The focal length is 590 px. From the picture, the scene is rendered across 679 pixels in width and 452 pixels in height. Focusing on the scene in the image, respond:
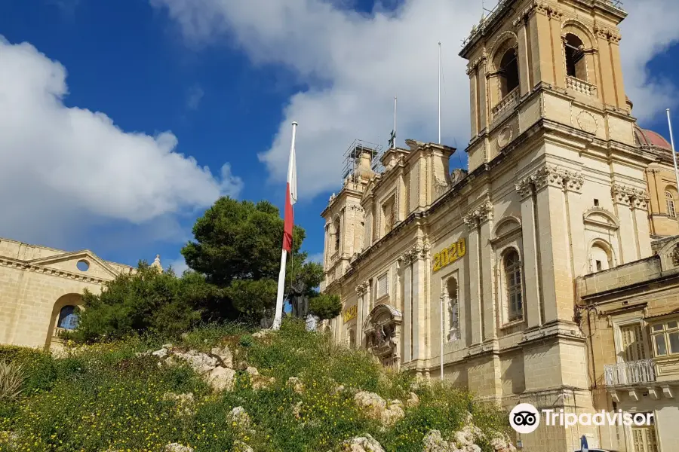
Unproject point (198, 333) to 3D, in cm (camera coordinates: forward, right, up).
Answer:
(2261, -537, -410)

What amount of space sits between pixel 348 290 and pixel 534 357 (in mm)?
19008

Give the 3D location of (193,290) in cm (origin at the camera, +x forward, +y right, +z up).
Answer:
(2559, -631, -279)

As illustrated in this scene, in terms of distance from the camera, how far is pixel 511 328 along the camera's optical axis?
66.6 feet

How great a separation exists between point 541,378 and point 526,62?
12.0 m

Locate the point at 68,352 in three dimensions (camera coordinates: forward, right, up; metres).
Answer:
(20.61, -9.43, -4.42)

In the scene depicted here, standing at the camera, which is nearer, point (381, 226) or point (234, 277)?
point (234, 277)

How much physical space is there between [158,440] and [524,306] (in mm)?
12233

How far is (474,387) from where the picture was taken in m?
21.1

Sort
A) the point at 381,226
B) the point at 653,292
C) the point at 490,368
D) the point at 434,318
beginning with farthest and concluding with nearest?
the point at 381,226, the point at 434,318, the point at 490,368, the point at 653,292

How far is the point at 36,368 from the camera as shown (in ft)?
57.8

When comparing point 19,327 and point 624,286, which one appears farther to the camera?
point 19,327

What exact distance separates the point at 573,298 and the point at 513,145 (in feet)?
20.1

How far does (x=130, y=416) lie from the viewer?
14289 millimetres

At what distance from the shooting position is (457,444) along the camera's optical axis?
15.7 metres

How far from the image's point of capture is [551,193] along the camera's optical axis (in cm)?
1952

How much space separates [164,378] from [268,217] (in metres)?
11.9

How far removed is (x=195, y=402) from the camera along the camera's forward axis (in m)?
16.1

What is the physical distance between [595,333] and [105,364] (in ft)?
49.1

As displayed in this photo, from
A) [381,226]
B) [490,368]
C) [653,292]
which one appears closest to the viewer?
[653,292]

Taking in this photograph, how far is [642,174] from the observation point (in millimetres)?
22094

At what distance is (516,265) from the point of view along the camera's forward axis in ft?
69.1

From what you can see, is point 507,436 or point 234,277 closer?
point 507,436
